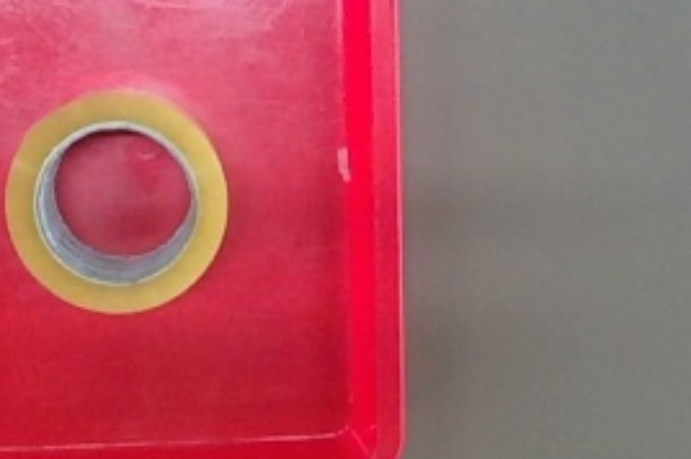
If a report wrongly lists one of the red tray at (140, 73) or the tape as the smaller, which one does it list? the red tray
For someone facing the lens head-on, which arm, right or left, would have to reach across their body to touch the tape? left
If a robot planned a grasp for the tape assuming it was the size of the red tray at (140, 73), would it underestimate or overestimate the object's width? overestimate
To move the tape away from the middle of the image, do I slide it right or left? left
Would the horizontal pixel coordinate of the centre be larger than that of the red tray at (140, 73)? yes
